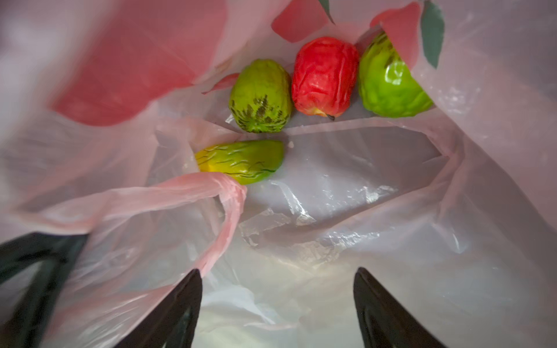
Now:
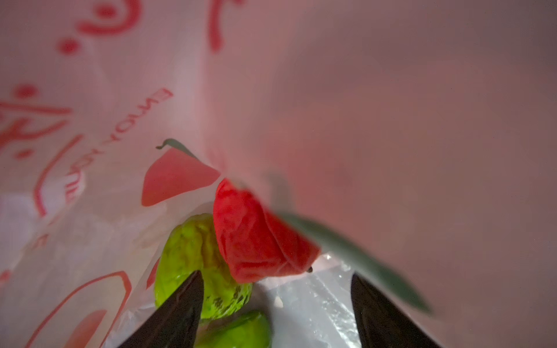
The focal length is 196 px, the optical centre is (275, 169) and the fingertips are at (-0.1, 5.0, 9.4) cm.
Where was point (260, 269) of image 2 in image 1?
[322, 96]
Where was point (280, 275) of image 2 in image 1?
[323, 108]
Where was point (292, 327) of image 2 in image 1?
[296, 161]
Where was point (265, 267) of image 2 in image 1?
[325, 96]
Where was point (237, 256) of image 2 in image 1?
[314, 82]
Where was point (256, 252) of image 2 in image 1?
[327, 83]
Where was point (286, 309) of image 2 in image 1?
[296, 149]
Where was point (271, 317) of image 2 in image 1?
[284, 152]
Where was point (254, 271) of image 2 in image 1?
[317, 96]
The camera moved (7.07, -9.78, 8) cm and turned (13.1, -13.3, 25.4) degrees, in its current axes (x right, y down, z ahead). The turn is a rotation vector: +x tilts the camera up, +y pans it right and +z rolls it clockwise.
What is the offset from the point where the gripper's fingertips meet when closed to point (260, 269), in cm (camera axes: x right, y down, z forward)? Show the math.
Same point in image 1: (322, 96)
Lens distortion: small
Without the rotation = (322, 96) rotated by (-13.1, 13.3, -25.4) degrees = (340, 117)
Parallax in y = 117 - 269 = -152 px
Pixels from centre = 117 - 169 = -52 px
Depth = (focal length * move down - pixels from centre * move ahead) / parallax = (196 * (-9.78) - (-52) * 8) / (-152) = (-1916.88 - (-416)) / (-152) = -1500.88 / (-152) = 9.9 cm
Right of the camera ≈ -0.7 cm
Down from the camera ≈ 4.7 cm
Offset = (right, down, depth) - fingertips = (-0.7, 4.7, 9.9) - (-0.1, 5.0, 9.4) = (-0.6, -0.3, 0.5) cm
Between the fingers? maybe
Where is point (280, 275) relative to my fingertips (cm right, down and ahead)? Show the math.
Same point in image 1: (323, 108)
Lens distortion: small
Without the rotation = (323, 108) rotated by (-13.1, 13.3, -25.4) degrees = (347, 126)
Parallax in y = 126 - 275 = -149 px
Pixels from centre = 126 - 169 = -43 px
Depth = (focal length * move down - pixels from centre * move ahead) / parallax = (196 * (-9.78) - (-43) * 8) / (-149) = (-1916.88 - (-344)) / (-149) = -1572.88 / (-149) = 10.6 cm
Right of the camera ≈ 0.3 cm
Down from the camera ≈ 5.4 cm
Offset = (right, down, depth) - fingertips = (0.3, 5.4, 10.6) - (-0.1, 5.0, 9.4) = (0.4, 0.4, 1.2) cm
Between the fingers? maybe
